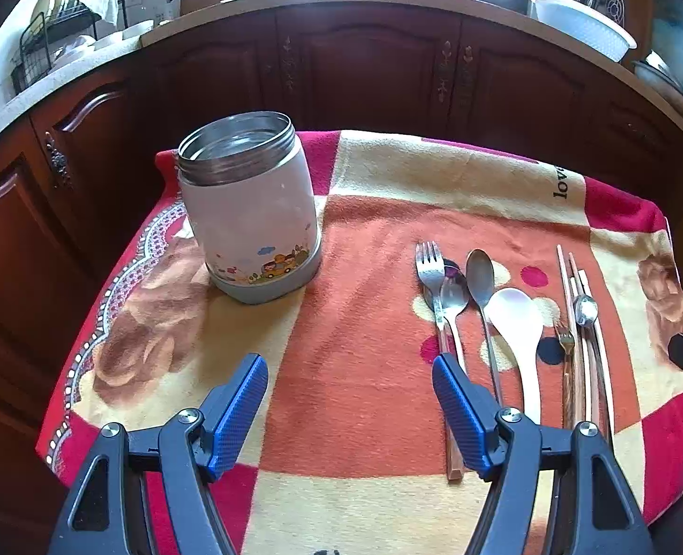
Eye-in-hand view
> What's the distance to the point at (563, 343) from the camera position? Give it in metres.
0.189 metres or so.
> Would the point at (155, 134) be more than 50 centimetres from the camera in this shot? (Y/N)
Y
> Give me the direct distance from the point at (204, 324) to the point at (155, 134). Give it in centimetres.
roughly 80.6 centimetres
